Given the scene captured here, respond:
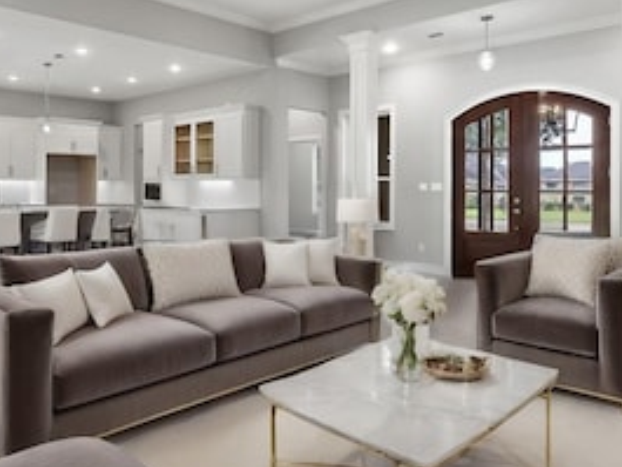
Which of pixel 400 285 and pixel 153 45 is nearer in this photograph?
pixel 400 285

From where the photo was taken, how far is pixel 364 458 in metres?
2.70

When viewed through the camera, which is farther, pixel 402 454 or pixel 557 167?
pixel 557 167

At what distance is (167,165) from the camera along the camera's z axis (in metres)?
9.06

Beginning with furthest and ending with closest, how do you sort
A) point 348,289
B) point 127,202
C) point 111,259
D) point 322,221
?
point 127,202
point 322,221
point 348,289
point 111,259

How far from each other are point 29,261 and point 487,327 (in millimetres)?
2779

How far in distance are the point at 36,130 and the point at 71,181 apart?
1465 millimetres

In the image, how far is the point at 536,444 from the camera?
2970 millimetres

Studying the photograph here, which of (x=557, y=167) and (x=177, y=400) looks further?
(x=557, y=167)

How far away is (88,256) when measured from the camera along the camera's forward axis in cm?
325

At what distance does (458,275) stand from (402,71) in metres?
2.69

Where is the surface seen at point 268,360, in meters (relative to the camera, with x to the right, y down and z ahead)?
(-0.28, 0.71, 3.47)

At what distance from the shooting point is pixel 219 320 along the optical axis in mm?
3257

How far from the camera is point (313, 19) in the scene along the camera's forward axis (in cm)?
637

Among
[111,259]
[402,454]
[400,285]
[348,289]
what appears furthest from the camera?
[348,289]

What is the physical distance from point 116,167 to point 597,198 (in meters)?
7.68

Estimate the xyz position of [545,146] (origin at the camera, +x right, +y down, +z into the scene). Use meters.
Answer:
(2.57, -1.04, 6.90)

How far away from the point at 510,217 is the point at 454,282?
40.2 inches

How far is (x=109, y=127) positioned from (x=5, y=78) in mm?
2282

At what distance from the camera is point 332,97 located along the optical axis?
8146 millimetres

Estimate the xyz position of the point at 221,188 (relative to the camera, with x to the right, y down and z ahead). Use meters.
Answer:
(-1.45, -0.74, 8.90)

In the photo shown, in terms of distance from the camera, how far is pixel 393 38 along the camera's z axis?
617 centimetres

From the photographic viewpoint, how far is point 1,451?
2.32 meters
